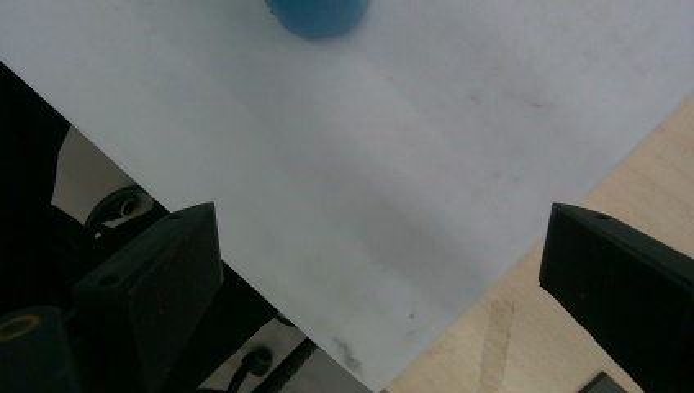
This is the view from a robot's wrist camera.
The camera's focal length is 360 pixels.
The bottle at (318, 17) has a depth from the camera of 135 mm.
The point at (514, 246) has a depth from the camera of 166 mm.
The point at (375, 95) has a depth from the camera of 164 mm.
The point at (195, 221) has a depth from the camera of 82 mm.
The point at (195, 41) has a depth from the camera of 170 mm.
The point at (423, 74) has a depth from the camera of 161 mm.
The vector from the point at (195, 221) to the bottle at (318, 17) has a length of 94 mm.
